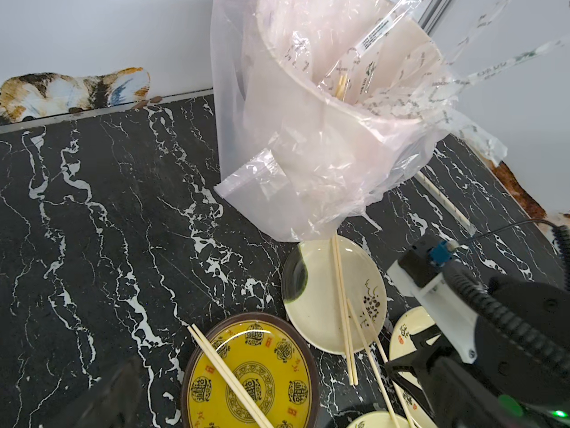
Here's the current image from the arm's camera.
Q1. Still short of the bin liner at (286,166) after the jaws advance 20 inches straight ahead? (Y/N)
A1. N

Q2. Still short of the sleeves at (379,31) after the jaws advance 5.3 inches straight ahead? (Y/N)
A2. Y

Q3. teleop check: sideways distance from claw to the sleeves at (379,31)?
A3. right 3.9 inches

Q4. In its own camera frame, must the tool tip rise or drop to point straight at the sleeves at (379,31)?
A4. up

